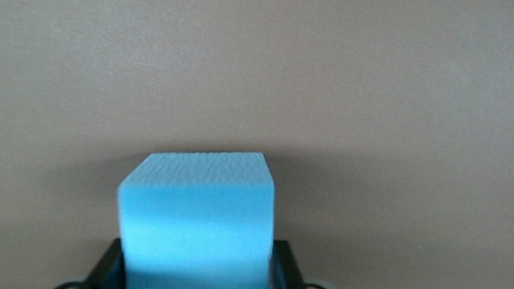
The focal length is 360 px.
Tell the distance of the fingers tips to the blue block at (199, 200). -> Looks like 4.2 centimetres.
